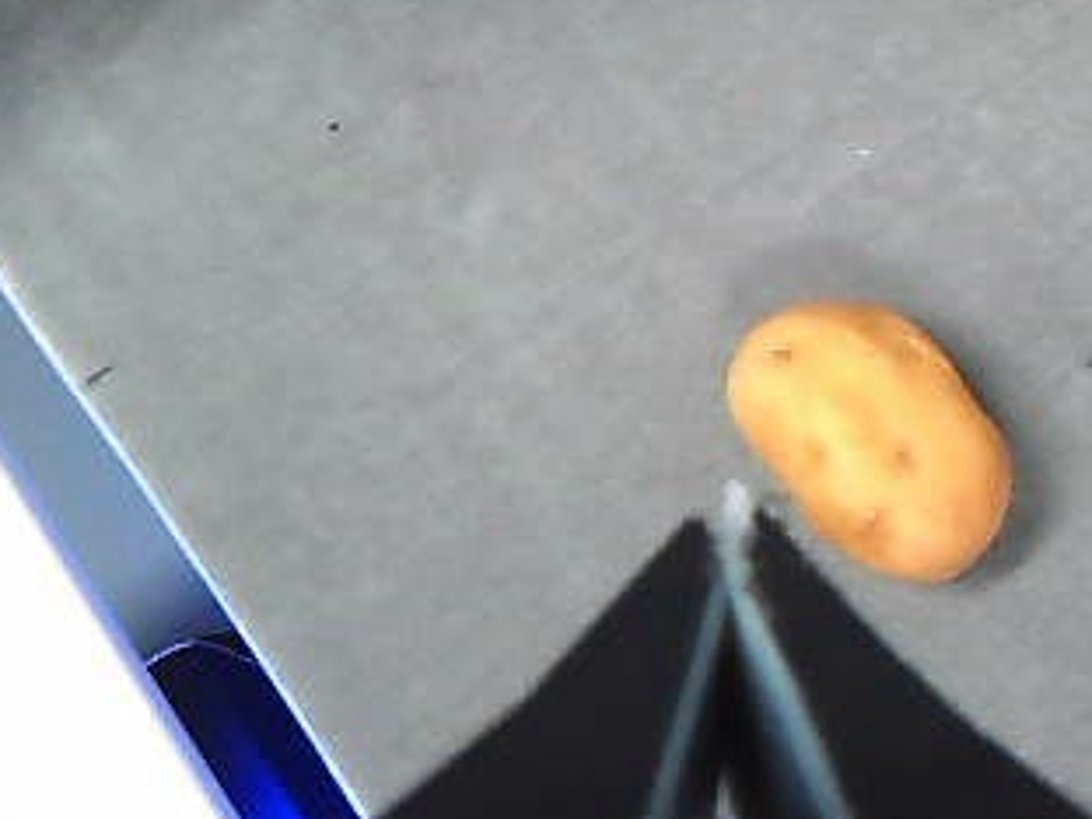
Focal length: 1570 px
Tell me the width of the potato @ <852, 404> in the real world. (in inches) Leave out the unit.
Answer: 2.3
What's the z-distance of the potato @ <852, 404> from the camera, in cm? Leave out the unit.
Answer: 44.0
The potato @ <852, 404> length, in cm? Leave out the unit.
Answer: 8.8
